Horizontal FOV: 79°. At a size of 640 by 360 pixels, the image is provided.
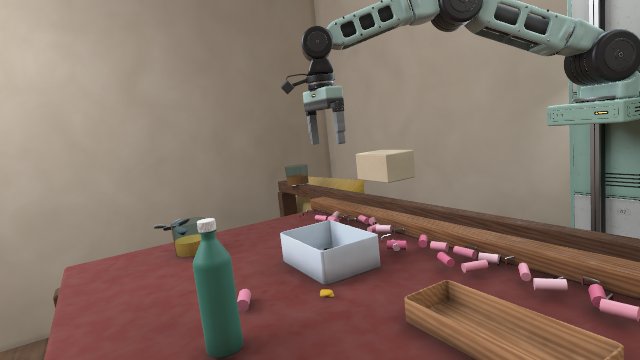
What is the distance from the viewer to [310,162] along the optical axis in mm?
3158

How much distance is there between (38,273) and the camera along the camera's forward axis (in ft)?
7.493

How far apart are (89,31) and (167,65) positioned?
0.463 meters

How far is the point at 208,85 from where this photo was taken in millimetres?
2704

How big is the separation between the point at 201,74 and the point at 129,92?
47.8 cm

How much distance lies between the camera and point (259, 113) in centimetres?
290.7

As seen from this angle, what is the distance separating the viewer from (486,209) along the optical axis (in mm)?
2006

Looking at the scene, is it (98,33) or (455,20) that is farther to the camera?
(98,33)

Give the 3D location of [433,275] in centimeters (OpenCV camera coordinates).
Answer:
(24.7, 20.8, 84.4)

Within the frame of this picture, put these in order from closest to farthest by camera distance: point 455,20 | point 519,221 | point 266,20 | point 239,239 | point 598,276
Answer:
point 598,276 → point 455,20 → point 519,221 → point 239,239 → point 266,20

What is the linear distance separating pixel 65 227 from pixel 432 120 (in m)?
2.268

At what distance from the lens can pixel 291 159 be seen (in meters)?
3.069

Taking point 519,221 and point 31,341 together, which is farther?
point 31,341

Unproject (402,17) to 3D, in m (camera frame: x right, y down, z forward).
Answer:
(0.189, -0.372, 0.887)

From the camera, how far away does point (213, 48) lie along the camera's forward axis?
2.703m

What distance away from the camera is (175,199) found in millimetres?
2645

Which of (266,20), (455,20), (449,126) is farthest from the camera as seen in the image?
(266,20)

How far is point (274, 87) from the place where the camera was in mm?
2954

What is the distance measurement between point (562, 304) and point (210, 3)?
2726mm

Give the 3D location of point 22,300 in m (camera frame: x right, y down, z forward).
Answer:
(-1.729, 0.700, 2.254)

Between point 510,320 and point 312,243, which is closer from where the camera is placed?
point 510,320

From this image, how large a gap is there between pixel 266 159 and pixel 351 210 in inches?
66.95

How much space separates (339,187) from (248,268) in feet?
3.766
